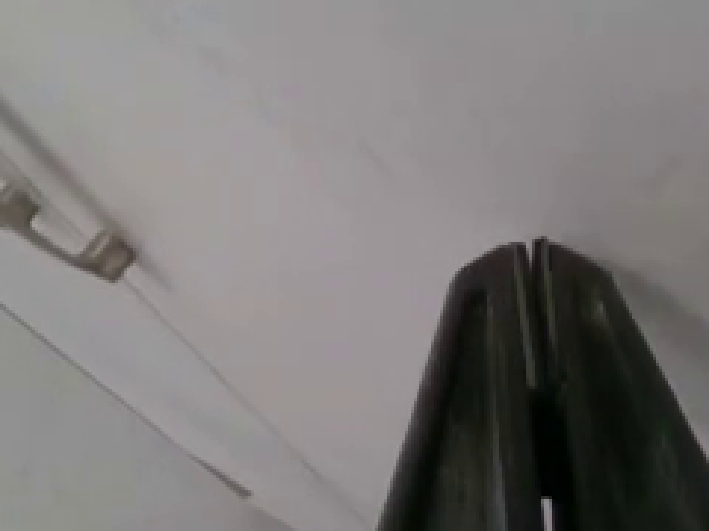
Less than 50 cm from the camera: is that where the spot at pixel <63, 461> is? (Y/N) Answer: N.
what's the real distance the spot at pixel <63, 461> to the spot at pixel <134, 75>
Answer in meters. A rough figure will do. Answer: About 0.96 m.
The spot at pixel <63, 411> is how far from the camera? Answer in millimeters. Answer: About 1113 mm.
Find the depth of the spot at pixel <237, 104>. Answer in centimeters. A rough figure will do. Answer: About 18 cm.
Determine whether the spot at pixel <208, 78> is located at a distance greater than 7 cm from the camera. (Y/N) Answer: Y.
